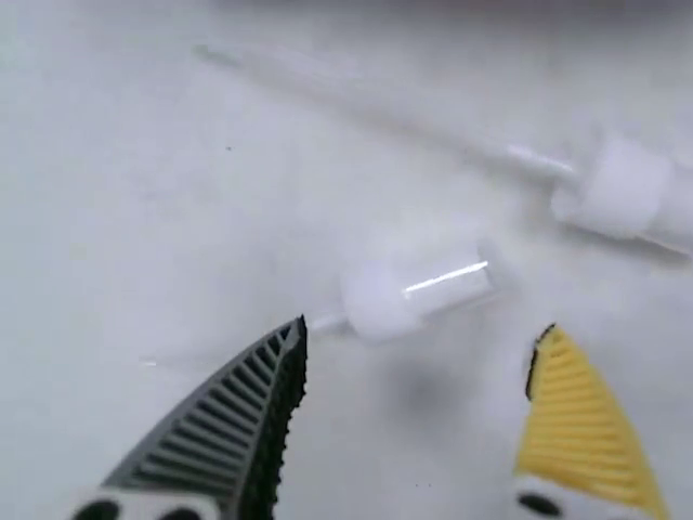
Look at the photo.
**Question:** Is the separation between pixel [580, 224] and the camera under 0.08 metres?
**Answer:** No.

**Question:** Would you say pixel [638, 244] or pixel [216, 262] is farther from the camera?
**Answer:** Pixel [216, 262].

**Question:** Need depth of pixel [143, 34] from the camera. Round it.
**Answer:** 0.15 metres.

